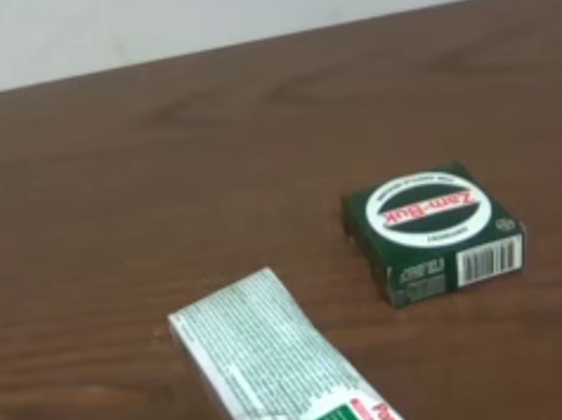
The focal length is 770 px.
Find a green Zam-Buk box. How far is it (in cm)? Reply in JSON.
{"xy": [440, 237], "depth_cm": 33.5}
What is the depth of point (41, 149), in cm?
53.1
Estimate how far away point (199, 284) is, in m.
0.38
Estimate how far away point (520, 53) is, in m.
0.51
